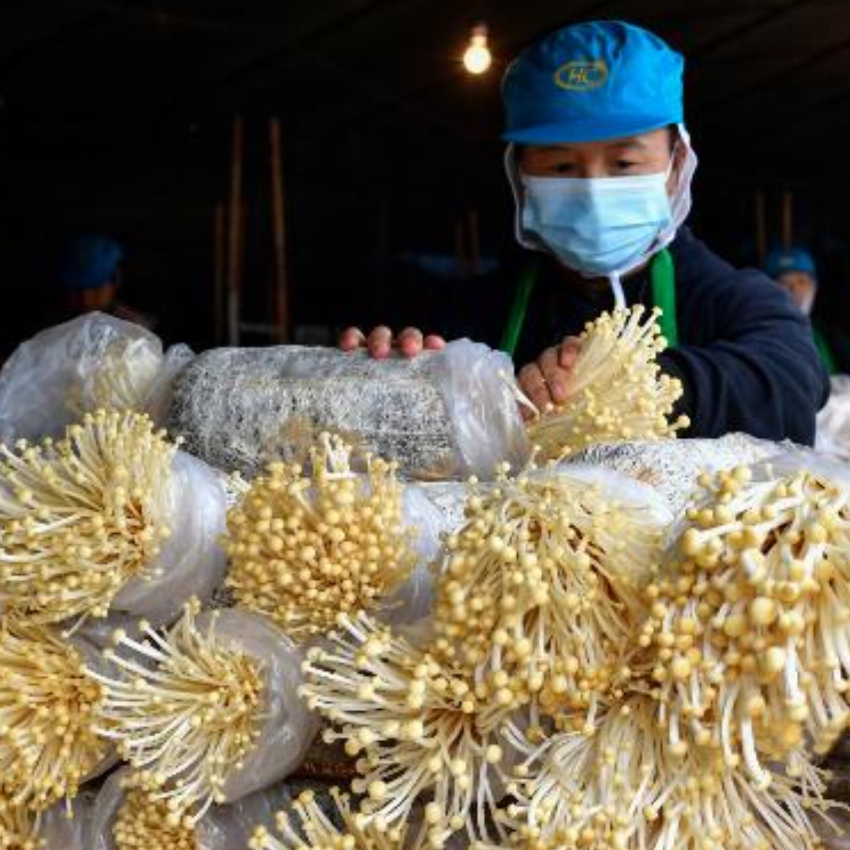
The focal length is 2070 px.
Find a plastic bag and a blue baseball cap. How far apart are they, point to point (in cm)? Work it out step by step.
Plastic bag: pixel (353, 405), depth ≈ 194.6 cm
Blue baseball cap: pixel (592, 85), depth ≈ 234.7 cm
Gap in the image plane ≈ 43.0 cm
Depth gap = 234.7 − 194.6 = 40.1 cm
Total distance = √(gap in the image plane² + depth gap²) = √(43.0² + 40.1²) = 58.8 cm
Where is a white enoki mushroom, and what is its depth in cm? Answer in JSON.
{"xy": [778, 613], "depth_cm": 154.3}
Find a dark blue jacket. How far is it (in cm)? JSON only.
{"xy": [711, 330], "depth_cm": 245.6}
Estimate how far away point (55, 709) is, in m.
1.762
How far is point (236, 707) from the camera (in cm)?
172.9
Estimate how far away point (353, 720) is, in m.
1.645
